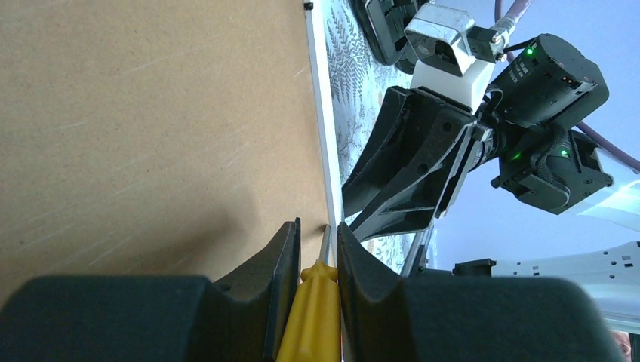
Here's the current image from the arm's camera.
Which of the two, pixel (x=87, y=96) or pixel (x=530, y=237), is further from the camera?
pixel (x=530, y=237)
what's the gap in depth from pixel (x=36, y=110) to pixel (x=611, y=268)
34.0 cm
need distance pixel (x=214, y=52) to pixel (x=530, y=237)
89.9 cm
